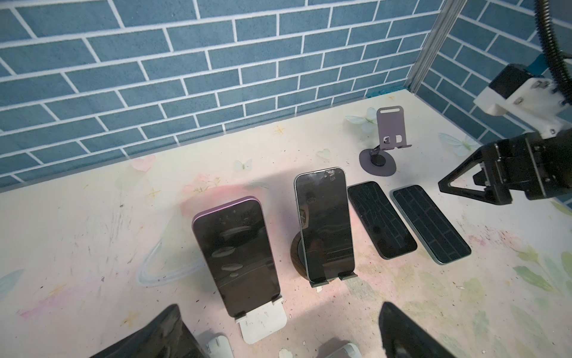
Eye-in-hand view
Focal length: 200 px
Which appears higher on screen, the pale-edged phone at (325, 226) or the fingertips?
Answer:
the pale-edged phone at (325, 226)
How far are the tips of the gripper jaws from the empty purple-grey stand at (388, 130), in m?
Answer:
0.416 meters
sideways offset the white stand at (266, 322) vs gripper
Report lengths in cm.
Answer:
left: 1.9 centimeters
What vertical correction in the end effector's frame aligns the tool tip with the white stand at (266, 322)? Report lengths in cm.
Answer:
down: 19.7 centimeters
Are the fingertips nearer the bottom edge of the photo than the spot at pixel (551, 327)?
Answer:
no
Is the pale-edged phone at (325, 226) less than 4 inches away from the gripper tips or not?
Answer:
no
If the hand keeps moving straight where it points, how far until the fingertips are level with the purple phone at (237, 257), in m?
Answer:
0.105 meters
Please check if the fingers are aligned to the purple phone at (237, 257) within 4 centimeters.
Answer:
no
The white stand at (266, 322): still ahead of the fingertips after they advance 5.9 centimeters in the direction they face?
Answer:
yes
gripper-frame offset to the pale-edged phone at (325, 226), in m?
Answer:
right: 0.062 meters, down: 0.075 meters, forward: 0.162 meters
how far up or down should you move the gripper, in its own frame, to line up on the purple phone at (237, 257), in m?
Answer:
down: 0.073 meters
